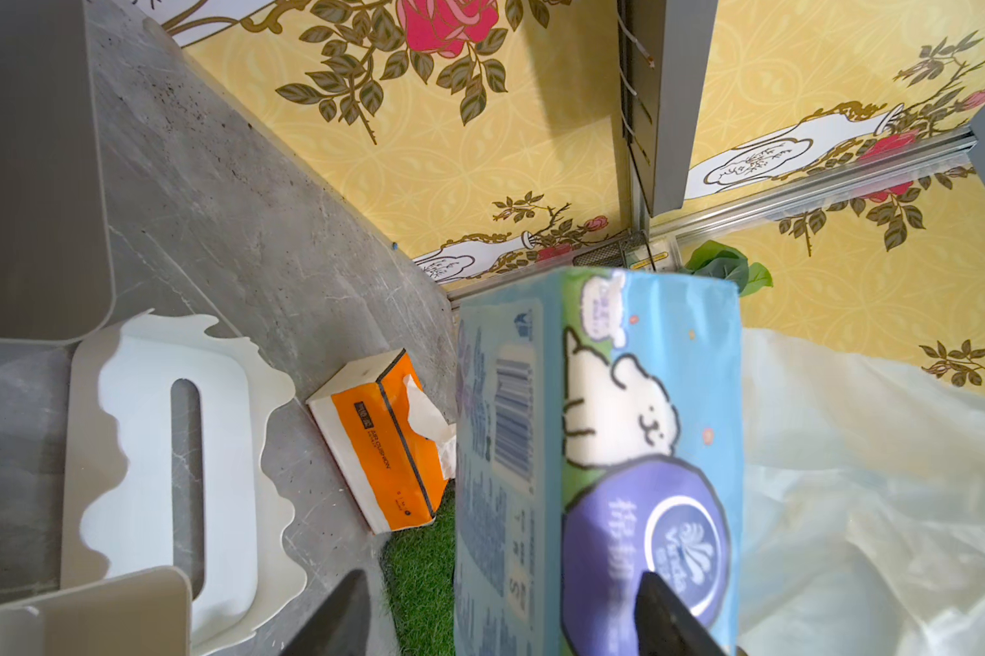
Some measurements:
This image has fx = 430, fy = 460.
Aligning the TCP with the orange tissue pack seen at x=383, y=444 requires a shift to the left.
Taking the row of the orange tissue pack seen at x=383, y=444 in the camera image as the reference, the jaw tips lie below it.
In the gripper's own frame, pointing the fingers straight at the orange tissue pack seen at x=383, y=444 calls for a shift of 108 mm to the left and 176 mm down.
